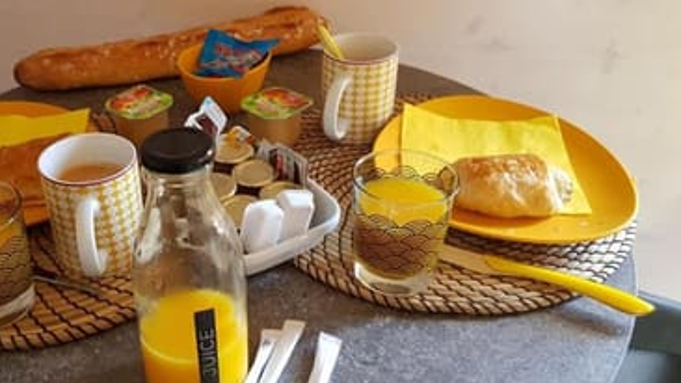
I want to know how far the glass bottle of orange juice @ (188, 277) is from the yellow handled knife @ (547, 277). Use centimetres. Roughly 31.0cm.
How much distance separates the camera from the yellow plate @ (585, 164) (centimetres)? Roughly 115.0cm.
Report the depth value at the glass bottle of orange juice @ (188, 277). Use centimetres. Roughly 91.6cm.
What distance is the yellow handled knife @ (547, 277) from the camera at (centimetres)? Roughly 101.0cm.
